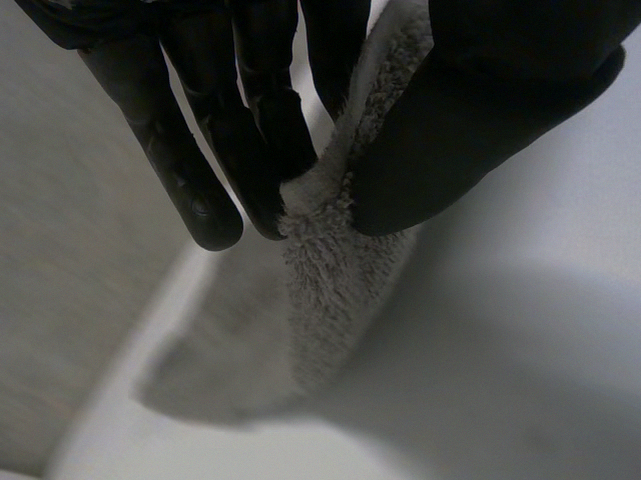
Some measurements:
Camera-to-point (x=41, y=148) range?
54.2 cm
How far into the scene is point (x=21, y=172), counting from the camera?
53.2 cm
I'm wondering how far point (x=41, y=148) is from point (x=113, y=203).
11.5 cm
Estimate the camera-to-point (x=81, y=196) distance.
57.2 cm
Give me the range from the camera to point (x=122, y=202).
60.3 cm
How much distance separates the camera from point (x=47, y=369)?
55.8 cm
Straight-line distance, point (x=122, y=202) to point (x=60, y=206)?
8.1 cm
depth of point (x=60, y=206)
55.8 cm
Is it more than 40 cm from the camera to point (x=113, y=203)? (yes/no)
Yes
